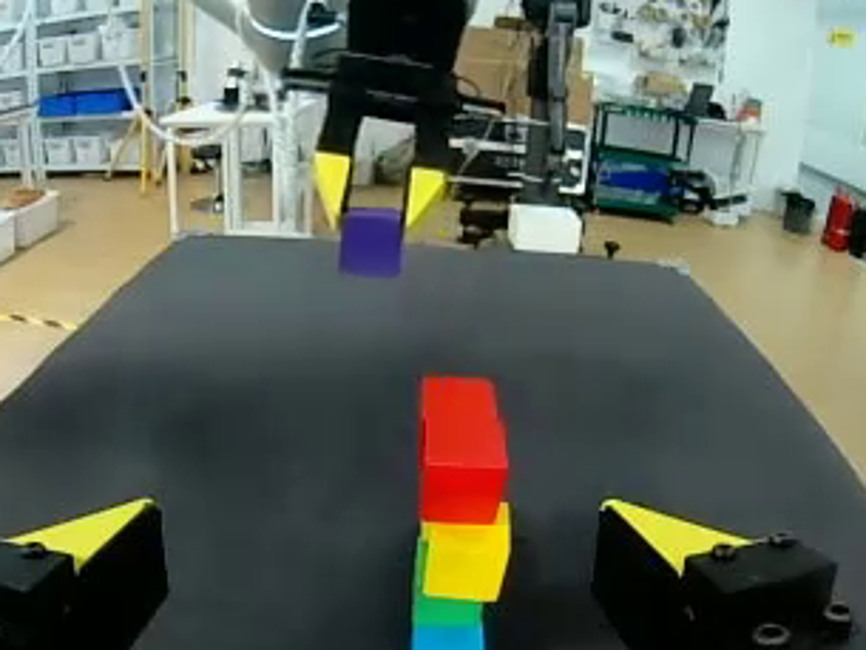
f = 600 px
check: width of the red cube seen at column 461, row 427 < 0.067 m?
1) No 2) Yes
2)
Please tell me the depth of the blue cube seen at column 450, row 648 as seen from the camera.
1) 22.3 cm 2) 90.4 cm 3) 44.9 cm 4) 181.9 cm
1)
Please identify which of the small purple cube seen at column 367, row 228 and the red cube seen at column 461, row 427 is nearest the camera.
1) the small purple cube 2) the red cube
2)
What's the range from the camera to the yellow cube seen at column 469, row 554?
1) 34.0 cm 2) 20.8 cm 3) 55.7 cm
2)
